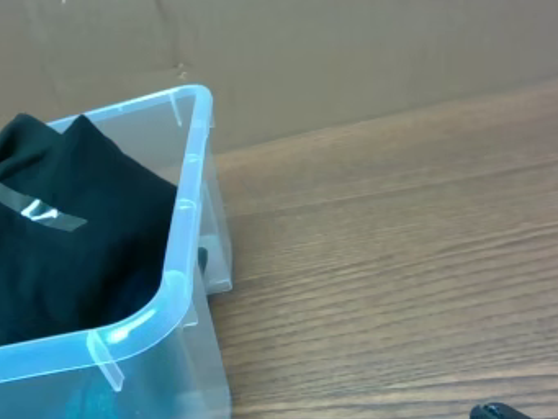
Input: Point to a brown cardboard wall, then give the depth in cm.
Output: (355, 27), 58.1 centimetres
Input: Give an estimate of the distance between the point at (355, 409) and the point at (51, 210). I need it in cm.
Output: 20.2
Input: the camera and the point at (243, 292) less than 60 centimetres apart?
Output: Yes
